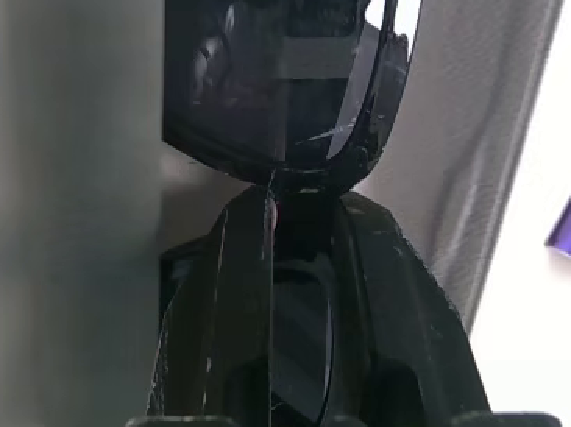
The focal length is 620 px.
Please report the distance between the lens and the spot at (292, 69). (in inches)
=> Roughly 4.3 in from the viewpoint.
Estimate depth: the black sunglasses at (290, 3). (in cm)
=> Estimated at 10.4 cm.
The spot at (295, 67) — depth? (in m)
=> Roughly 0.109 m from the viewpoint.
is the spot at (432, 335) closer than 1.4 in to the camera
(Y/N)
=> N
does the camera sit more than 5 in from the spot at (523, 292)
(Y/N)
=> Y
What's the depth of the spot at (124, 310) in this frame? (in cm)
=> Roughly 11.9 cm from the viewpoint.
